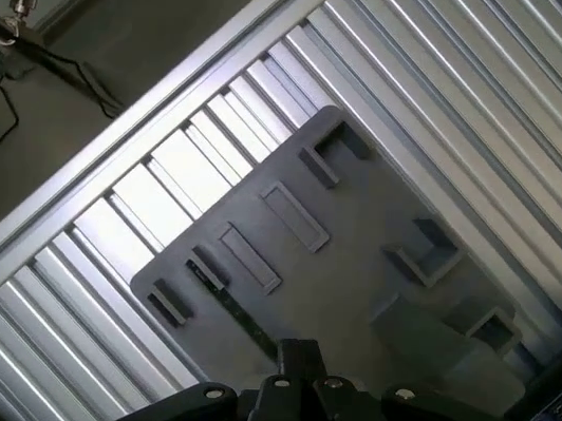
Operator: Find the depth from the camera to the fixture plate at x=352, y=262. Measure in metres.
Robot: 0.31
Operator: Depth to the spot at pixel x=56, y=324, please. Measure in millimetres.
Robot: 308
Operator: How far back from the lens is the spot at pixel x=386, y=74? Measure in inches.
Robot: 13
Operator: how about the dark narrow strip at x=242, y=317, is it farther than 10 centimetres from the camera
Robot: Yes
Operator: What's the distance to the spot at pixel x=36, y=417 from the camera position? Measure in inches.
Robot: 12
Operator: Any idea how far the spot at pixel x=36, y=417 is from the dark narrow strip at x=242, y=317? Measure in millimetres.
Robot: 178
